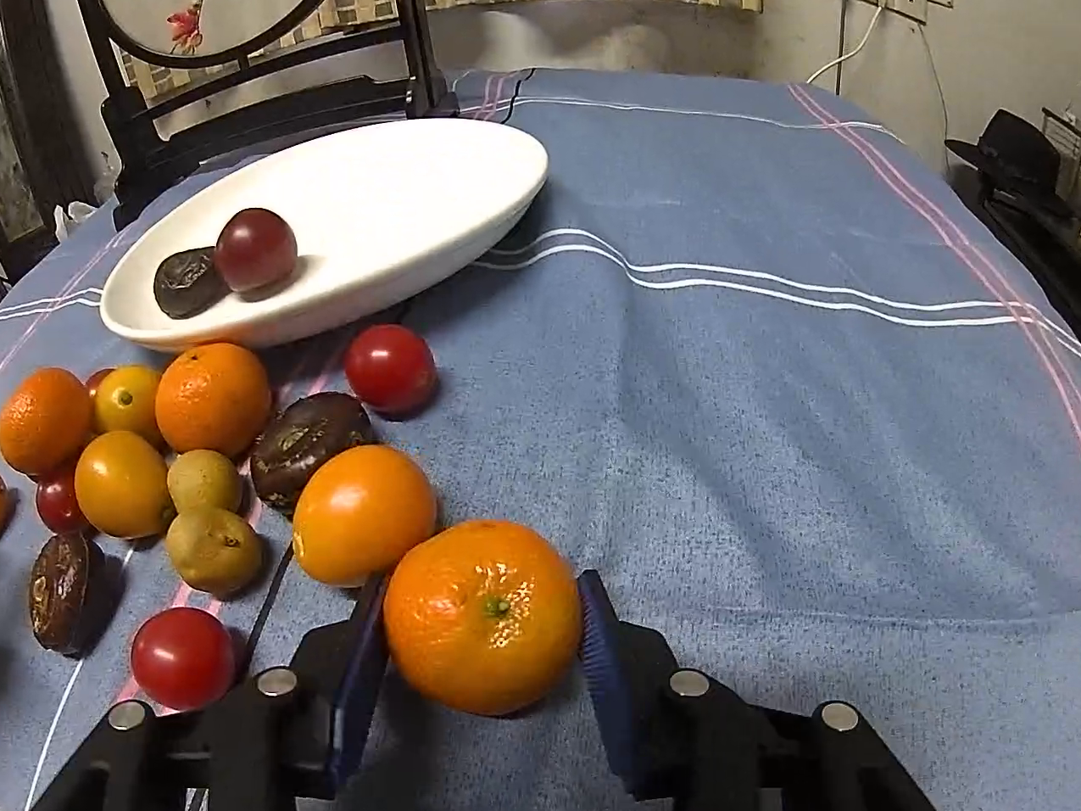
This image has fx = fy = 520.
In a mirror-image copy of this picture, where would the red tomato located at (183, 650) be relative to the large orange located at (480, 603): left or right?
right
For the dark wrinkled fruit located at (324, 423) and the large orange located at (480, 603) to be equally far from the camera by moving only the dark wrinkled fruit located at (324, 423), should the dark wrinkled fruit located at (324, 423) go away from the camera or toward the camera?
toward the camera
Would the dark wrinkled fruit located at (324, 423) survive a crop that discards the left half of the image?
no
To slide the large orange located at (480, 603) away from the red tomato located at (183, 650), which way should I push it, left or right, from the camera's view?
right
